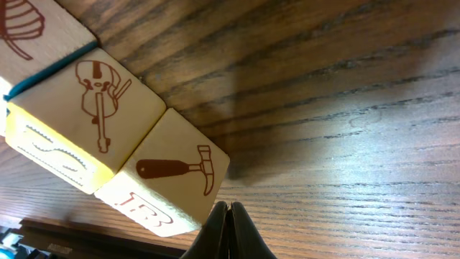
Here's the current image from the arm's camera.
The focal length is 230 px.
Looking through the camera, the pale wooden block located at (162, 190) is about 0.07 metres away.
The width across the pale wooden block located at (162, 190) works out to 0.03 metres.
